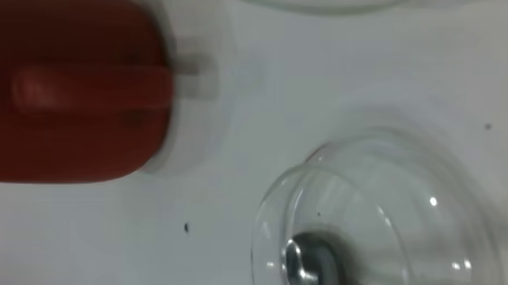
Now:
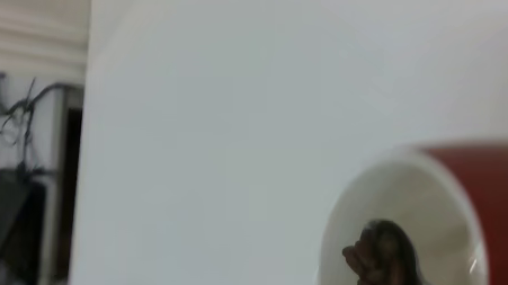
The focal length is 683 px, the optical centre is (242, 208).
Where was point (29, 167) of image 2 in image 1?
out of view
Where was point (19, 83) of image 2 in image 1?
out of view
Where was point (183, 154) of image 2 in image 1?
out of view
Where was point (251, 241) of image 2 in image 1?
hidden
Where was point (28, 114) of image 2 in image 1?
out of view
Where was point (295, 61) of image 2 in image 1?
out of view
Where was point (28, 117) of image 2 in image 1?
out of view
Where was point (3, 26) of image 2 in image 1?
out of view
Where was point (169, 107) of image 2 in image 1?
out of view
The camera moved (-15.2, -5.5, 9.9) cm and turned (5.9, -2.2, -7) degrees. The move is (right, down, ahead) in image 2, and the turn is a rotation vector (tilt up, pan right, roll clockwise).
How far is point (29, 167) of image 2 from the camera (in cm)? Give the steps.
Match in image 1: out of view, so can't triangulate
Depth by eye ≈ 131.2 cm
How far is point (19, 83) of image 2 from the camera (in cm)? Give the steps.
Match in image 1: out of view, so can't triangulate
Depth by eye ≈ 140.4 cm
